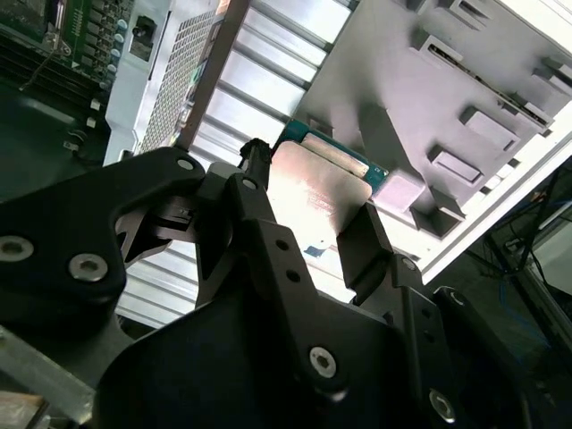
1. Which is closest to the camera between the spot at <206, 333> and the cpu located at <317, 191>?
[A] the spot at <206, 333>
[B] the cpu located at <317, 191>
[A] the spot at <206, 333>
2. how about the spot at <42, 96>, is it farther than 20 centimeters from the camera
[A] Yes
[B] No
[A] Yes
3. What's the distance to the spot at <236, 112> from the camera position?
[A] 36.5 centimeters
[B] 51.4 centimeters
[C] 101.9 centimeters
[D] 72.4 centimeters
[A] 36.5 centimeters
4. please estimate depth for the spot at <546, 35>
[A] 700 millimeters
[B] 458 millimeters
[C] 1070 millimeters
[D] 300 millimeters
[D] 300 millimeters
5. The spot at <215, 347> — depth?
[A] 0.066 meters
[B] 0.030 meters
[A] 0.066 meters
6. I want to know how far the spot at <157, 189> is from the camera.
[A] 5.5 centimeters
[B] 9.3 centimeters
[B] 9.3 centimeters
